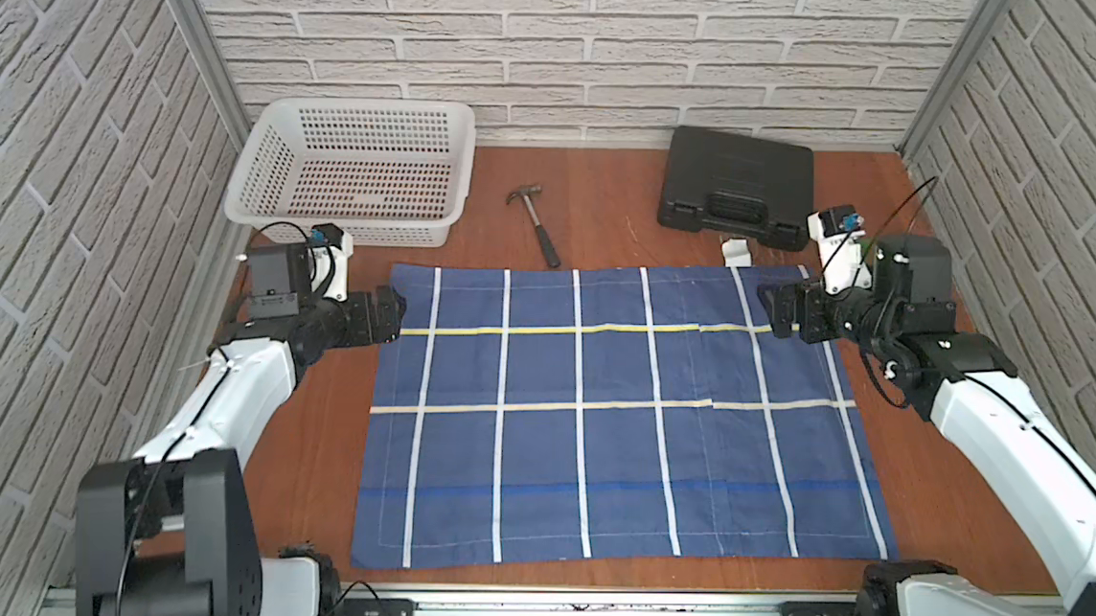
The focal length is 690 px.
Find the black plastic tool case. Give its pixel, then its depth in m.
(720, 184), 1.122 m
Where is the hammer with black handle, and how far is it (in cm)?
(527, 193), 115.0 cm
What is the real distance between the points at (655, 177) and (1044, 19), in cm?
58.4
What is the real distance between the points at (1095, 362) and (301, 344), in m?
0.928
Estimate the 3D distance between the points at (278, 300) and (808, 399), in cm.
68.9
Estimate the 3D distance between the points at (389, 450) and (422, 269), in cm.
27.2
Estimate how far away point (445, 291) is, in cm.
104.1
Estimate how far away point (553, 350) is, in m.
0.981
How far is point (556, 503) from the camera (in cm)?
85.2
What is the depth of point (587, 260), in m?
1.087
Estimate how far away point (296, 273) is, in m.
0.721
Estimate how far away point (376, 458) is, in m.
0.885
